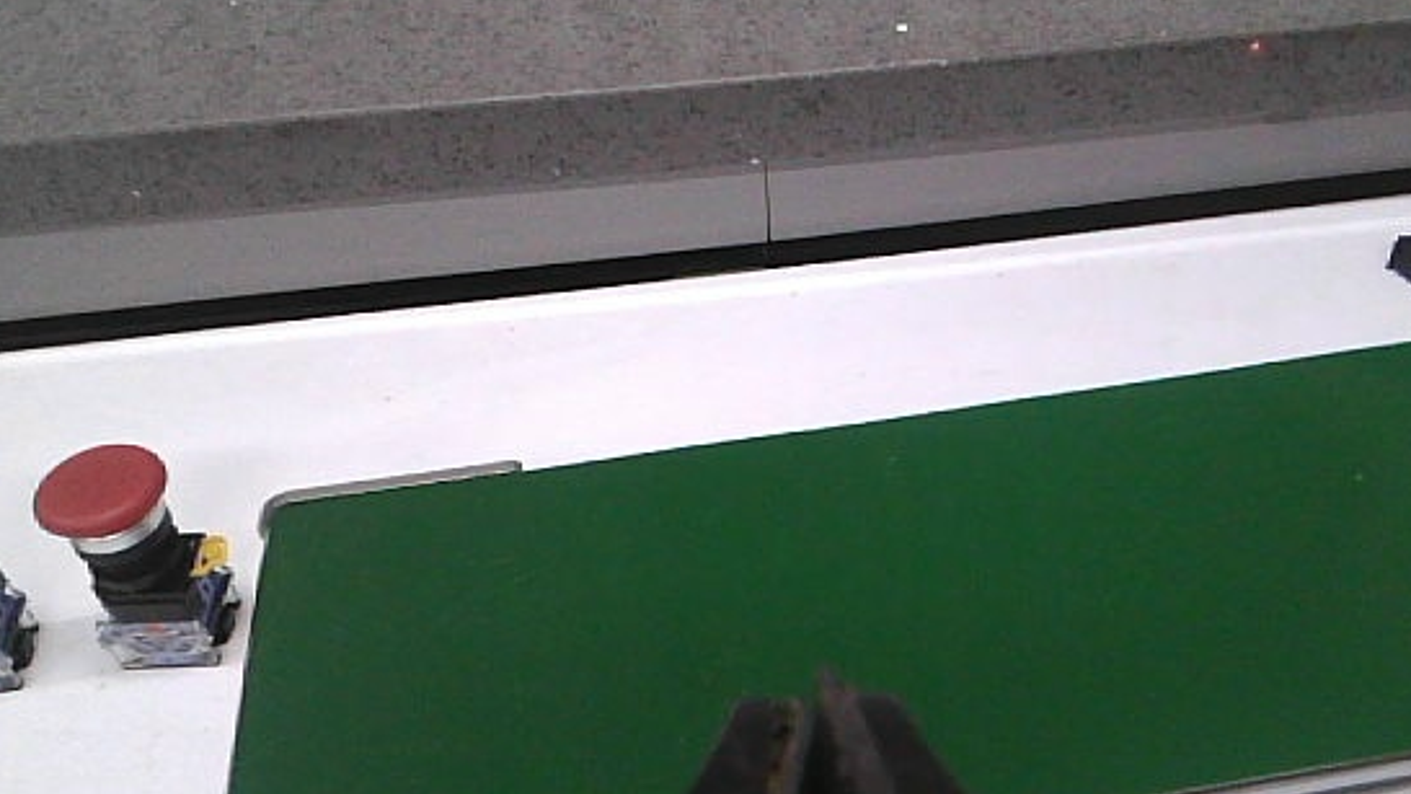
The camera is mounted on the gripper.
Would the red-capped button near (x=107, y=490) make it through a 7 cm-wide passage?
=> yep
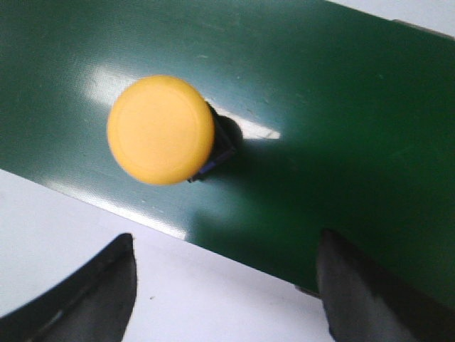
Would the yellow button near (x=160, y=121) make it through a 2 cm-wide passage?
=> nope
